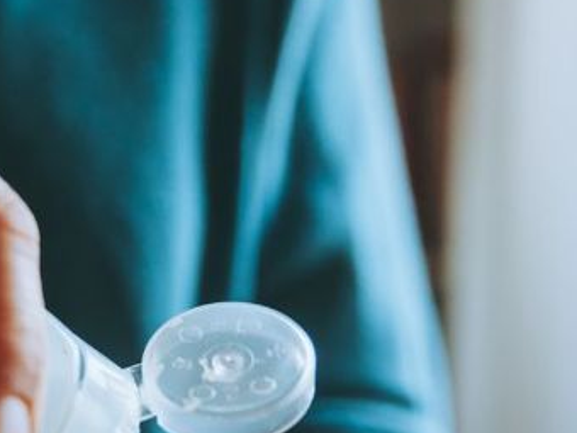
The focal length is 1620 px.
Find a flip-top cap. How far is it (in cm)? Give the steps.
Pixel: (228, 374)
Opposite edges: (143, 381), (314, 367)
Size in pixels = √((314 − 143)² + (381 − 367)²) = 172 px
True size ≈ 3.0 cm
Depth = focal length × true size / size in pixels = 1620 × 3.0 / 172 = 28.3 cm
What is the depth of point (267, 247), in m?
0.355
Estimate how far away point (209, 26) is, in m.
0.339
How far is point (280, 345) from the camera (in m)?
0.286
